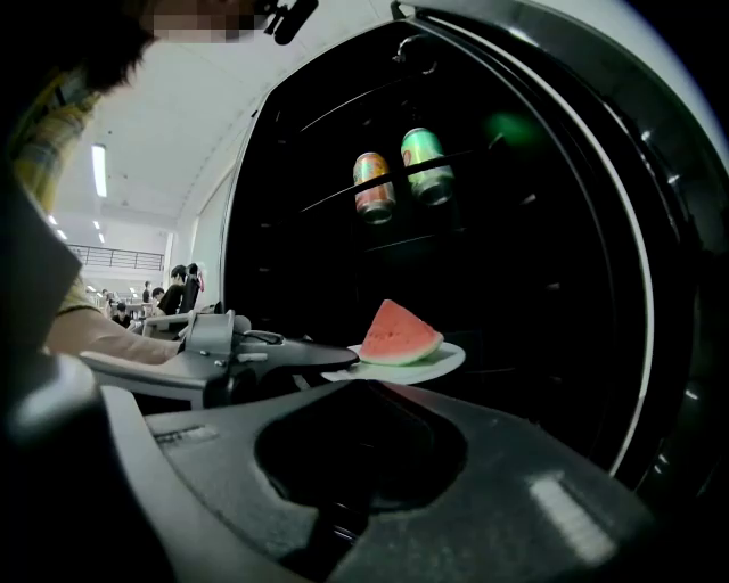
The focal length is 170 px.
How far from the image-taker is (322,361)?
0.123 meters

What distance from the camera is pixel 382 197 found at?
0.747 ft

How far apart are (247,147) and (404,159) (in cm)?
24.7

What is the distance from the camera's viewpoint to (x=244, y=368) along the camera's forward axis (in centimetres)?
9.4

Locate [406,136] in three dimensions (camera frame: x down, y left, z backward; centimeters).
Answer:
(-23.8, -6.3, -20.8)

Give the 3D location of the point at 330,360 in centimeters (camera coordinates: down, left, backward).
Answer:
(5.4, 2.6, -12.6)

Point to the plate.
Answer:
[439, 362]

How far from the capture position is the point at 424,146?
18.6 centimetres

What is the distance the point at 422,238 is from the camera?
35.3cm

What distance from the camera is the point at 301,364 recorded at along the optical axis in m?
0.115

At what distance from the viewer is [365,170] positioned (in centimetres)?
23.6

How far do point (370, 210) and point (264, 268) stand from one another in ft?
0.562

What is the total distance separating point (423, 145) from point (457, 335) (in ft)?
1.109

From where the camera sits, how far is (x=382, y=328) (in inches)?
6.82

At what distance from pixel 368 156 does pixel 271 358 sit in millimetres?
306
